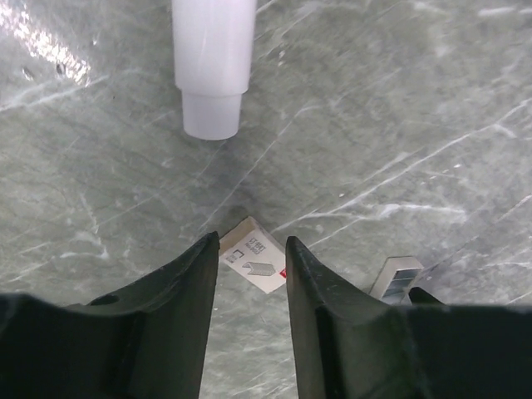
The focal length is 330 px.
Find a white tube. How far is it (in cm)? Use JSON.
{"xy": [213, 29], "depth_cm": 11.7}
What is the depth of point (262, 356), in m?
0.303
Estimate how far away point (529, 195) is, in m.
0.290
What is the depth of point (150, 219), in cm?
18.7
